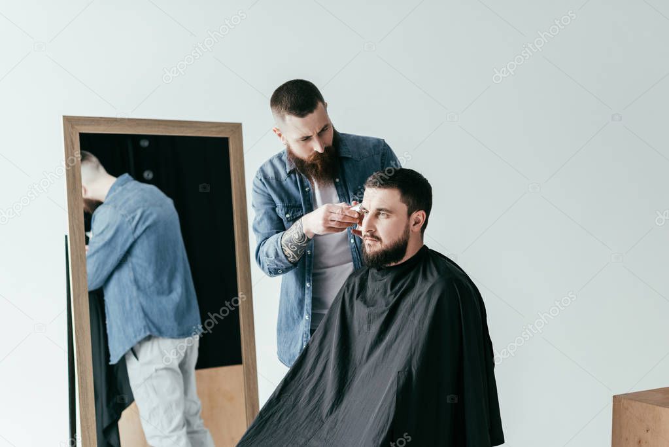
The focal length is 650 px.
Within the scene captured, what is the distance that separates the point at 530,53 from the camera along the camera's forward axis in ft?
10.7

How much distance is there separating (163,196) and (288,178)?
1.64 feet

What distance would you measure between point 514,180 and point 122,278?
1.92 metres

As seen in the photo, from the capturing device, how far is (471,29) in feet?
10.4

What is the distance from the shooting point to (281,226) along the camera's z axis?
8.82ft

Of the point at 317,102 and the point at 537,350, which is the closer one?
the point at 317,102

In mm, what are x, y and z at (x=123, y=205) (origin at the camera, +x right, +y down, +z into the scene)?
(-813, -70, 2521)

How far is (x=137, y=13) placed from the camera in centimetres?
266

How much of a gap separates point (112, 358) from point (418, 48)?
1927 millimetres

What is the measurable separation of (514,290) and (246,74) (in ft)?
5.46

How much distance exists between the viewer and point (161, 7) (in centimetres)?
270

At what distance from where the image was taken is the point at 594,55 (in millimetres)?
3330

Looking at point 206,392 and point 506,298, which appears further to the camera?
point 506,298

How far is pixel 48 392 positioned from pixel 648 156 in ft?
10.0

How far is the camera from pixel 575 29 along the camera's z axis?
3.30 meters

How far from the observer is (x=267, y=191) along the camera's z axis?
2697mm

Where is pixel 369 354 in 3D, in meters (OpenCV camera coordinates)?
(0.12, 0.46, 2.32)

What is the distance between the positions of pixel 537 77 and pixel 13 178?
244 cm

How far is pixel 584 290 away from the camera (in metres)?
3.36

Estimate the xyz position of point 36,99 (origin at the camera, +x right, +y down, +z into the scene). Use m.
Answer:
(-1.15, -0.48, 2.53)

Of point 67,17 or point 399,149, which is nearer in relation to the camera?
point 67,17
